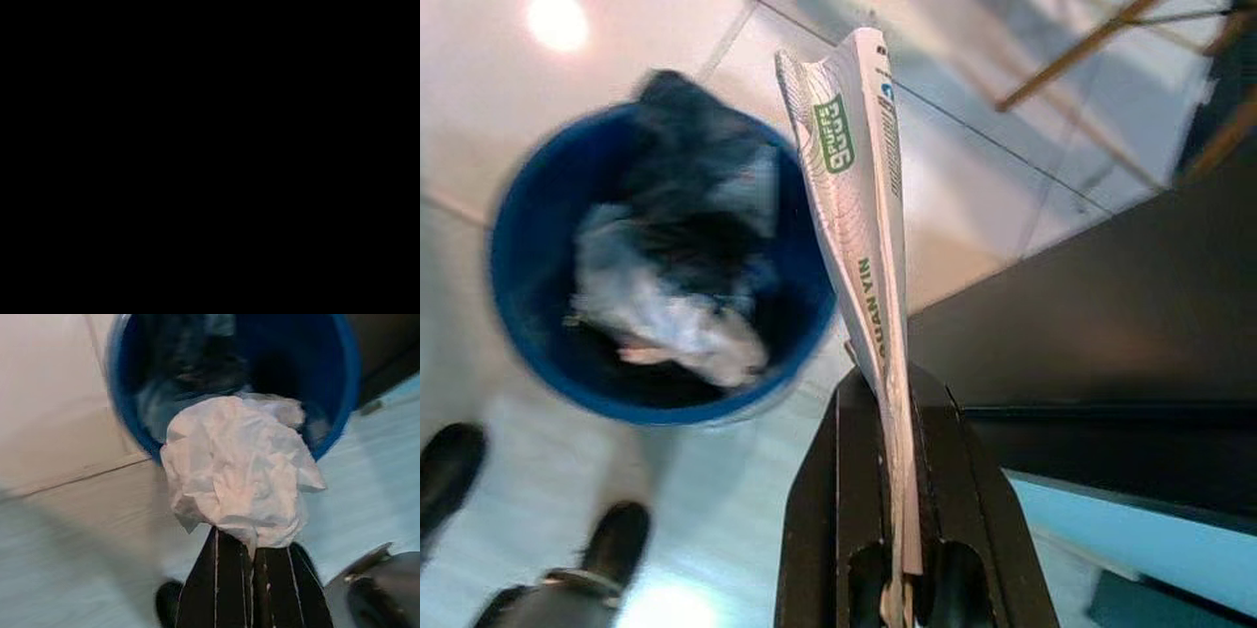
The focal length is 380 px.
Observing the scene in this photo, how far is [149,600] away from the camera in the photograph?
2.088ft

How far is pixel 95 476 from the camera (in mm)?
666

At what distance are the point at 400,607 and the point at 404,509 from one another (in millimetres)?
475

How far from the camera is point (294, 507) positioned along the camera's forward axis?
3.55 inches

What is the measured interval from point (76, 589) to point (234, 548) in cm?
61.4

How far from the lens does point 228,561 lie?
81mm

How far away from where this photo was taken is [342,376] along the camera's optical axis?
0.450m

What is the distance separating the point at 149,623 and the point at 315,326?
51.3cm

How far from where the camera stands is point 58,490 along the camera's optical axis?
2.152 feet

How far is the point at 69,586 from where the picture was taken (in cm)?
63.1

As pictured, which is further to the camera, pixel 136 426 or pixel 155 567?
pixel 155 567

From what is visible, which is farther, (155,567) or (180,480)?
(155,567)

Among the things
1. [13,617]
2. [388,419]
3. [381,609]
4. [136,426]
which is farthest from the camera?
[388,419]

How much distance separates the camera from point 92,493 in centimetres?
66.1

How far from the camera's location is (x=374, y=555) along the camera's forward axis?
15.35 inches

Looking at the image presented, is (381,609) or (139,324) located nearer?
(381,609)

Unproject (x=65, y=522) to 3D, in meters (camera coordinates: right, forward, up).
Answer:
(-0.241, 0.648, -0.086)

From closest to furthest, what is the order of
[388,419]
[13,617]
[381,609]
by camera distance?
1. [381,609]
2. [13,617]
3. [388,419]

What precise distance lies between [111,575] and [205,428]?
0.590 meters

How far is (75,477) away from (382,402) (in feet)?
1.986

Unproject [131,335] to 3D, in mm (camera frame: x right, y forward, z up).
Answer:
(-95, 460, 165)

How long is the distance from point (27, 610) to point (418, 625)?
56.2cm

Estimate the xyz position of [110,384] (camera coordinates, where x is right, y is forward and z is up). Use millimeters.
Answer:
(-112, 429, 98)
